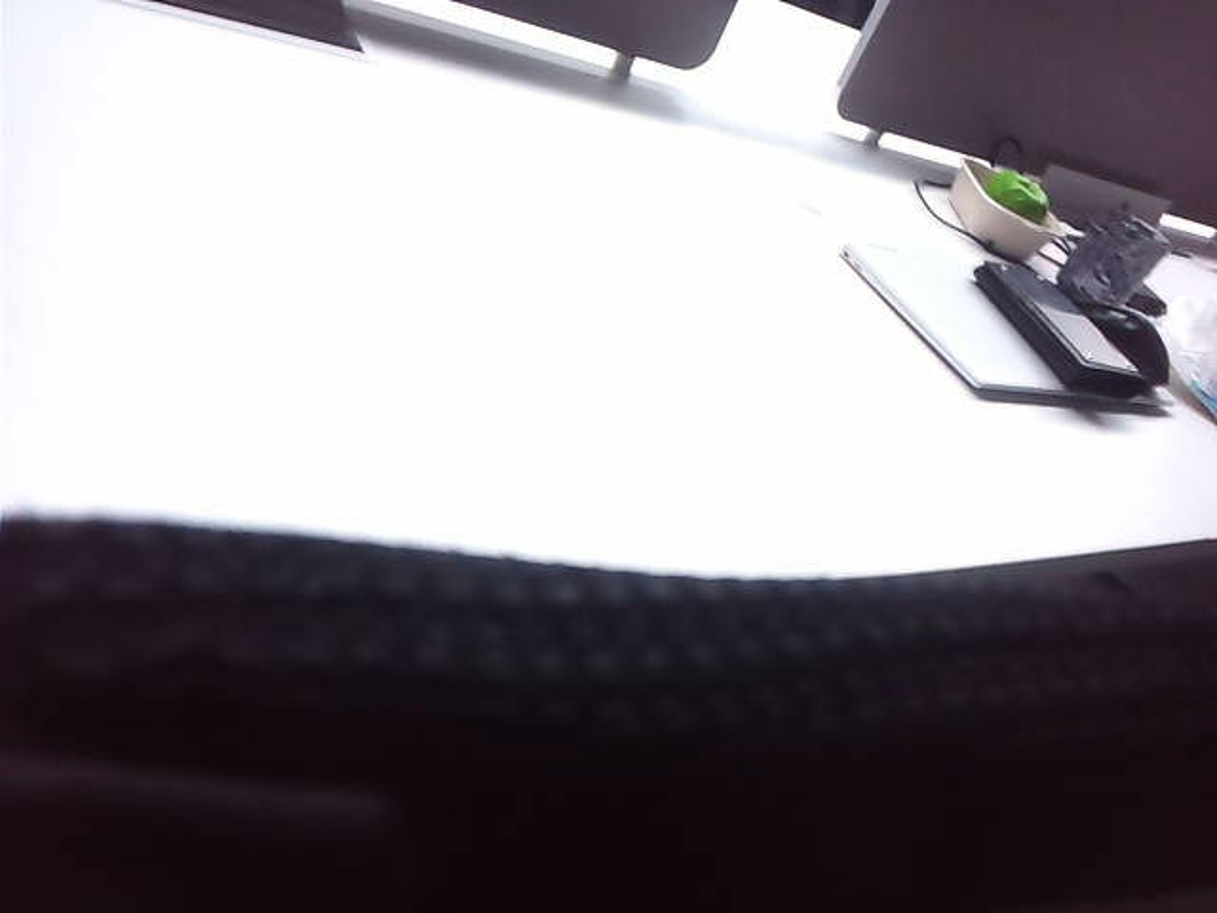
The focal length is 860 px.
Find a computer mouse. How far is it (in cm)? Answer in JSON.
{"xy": [1130, 331], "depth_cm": 82.3}
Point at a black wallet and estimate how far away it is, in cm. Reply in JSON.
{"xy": [1050, 322], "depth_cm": 78.2}
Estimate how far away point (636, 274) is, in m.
0.615
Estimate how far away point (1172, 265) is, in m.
1.319
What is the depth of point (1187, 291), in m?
1.218
